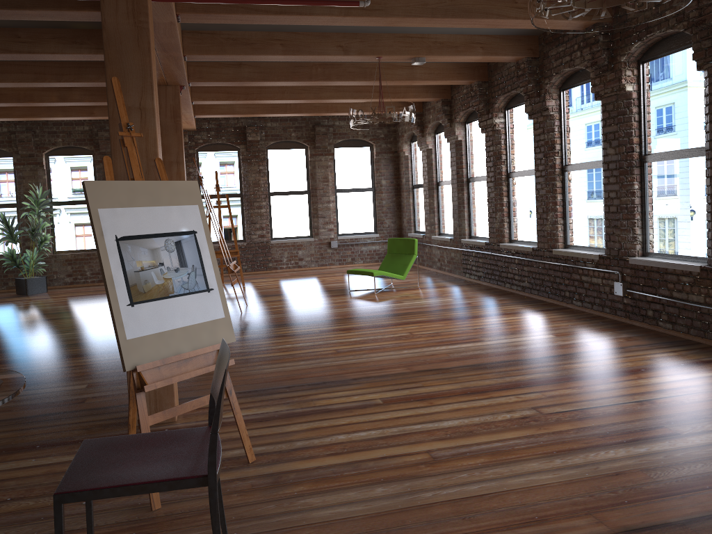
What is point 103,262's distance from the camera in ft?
9.80

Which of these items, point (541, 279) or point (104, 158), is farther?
point (541, 279)

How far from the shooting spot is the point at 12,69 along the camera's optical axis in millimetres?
7732

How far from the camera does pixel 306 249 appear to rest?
13580mm

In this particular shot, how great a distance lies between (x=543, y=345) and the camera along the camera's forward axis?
18.6 ft

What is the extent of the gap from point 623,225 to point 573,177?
126cm

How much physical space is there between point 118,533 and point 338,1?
408 cm

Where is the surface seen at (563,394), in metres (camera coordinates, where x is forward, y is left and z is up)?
(4.25, -1.43, -1.08)

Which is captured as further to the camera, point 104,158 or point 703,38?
point 703,38

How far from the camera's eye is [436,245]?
11907 millimetres

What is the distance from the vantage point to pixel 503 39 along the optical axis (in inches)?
302

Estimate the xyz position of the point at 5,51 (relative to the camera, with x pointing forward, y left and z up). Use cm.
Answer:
(639, 364, 194)

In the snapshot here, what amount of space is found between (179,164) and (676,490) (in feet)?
22.9

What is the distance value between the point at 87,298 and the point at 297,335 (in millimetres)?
5574

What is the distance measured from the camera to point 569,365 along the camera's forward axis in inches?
196

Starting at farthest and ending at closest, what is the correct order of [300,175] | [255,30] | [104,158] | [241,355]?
[300,175], [255,30], [241,355], [104,158]

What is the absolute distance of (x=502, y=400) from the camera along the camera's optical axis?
419cm

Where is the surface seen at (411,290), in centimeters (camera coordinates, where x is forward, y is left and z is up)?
(962, -86, -81)

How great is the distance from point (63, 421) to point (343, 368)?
7.03ft

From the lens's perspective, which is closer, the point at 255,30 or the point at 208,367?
the point at 208,367

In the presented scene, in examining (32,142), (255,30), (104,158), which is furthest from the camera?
(32,142)

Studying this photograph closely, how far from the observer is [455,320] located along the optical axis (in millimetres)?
7024

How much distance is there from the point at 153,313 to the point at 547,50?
20.4 ft
